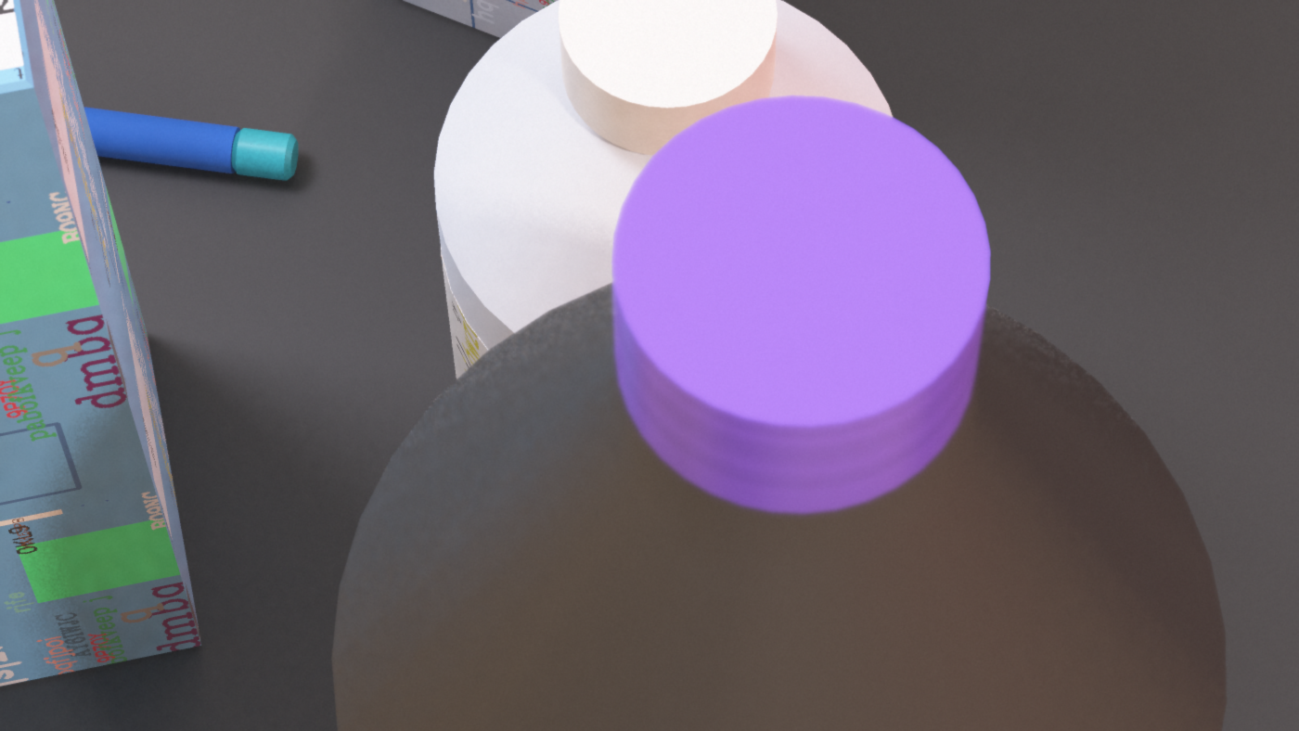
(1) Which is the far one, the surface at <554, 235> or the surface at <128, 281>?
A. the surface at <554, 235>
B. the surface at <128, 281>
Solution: B
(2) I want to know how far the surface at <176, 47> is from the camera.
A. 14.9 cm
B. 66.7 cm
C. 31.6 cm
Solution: B
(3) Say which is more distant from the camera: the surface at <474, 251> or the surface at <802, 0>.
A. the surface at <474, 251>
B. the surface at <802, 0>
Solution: B
